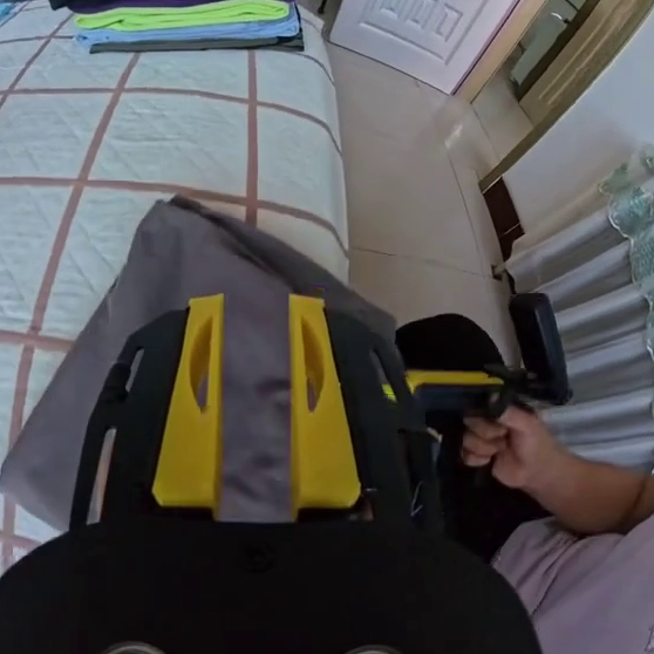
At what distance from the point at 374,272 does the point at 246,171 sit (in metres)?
0.827

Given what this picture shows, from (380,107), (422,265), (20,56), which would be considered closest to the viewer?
(20,56)

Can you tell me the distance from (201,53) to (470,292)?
1.224m

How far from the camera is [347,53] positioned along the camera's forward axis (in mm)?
1619

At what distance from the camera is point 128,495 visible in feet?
0.182

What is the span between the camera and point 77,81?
0.298 metres

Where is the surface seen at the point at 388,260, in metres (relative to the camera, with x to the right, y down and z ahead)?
(0.226, -0.232, 1.175)

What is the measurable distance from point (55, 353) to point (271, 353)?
19.3 cm

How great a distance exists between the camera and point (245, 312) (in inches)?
11.06

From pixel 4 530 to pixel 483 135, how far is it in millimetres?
2553

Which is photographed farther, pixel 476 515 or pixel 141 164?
pixel 476 515

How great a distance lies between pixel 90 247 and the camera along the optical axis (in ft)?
0.830

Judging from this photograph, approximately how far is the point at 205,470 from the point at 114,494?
0.82 inches

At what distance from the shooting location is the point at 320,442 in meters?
0.076

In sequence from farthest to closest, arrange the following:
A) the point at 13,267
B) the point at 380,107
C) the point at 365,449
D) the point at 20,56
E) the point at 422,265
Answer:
the point at 380,107
the point at 422,265
the point at 20,56
the point at 13,267
the point at 365,449

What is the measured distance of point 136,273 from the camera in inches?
10.00

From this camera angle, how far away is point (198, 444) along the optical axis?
69mm

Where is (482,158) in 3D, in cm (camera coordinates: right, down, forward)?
(95.9, -93.6, 170.8)

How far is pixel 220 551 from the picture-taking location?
0.047 metres

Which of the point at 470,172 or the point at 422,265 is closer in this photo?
the point at 422,265

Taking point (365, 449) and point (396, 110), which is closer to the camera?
point (365, 449)

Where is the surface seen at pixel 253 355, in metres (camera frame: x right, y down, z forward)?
(-0.062, 0.025, 0.276)

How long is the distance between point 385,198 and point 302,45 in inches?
33.71
